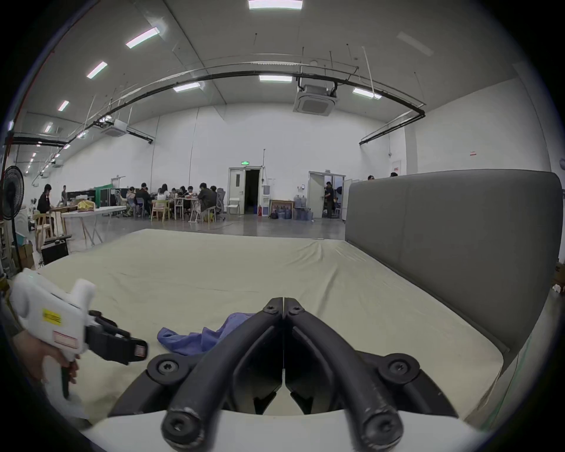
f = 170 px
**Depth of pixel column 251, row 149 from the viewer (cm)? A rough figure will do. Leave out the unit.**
677

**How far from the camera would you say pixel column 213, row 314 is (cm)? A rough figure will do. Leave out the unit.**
42

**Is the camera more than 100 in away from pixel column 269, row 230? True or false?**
true

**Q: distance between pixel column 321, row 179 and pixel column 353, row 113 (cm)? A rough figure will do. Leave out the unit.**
392

